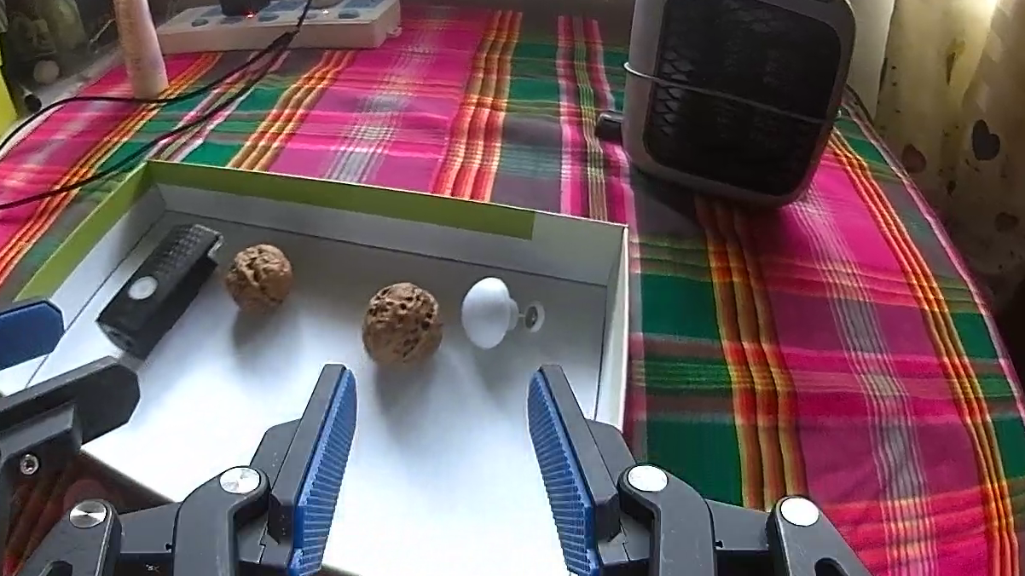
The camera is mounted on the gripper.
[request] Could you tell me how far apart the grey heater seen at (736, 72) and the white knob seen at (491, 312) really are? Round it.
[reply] roughly 7 in
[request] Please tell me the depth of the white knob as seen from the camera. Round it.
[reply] roughly 7 in
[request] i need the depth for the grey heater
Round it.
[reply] roughly 8 in
